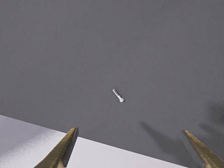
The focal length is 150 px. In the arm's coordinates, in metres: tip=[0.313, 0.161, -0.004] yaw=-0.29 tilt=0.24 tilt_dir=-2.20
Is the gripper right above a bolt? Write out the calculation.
Bolt: at (118, 95)
Where the gripper would land: (130, 77)
Gap right in the picture: about -0.012 m
Gap up in the picture: about -0.025 m
Picture right, in the arm's axes = (cos(yaw), sin(yaw)) = (cos(-0.29), sin(-0.29)) = (0.958, -0.286)
Picture up, in the arm's axes = (-sin(yaw), cos(yaw)) = (0.286, 0.958)
Move = gap right * picture right + gap up * picture up = -0.012 * (0.958, -0.286) + (-0.025) * (0.286, 0.958) = (-0.019, -0.021) m
New position = tip + move = (0.313, 0.161) + (-0.019, -0.021) = (0.294, 0.140) m
Length of the move = sqrt((-0.019)^2 + (-0.021)^2) = 0.028 m
Lined up (within 0.02 m)? 0.028 >= 0.02, so no
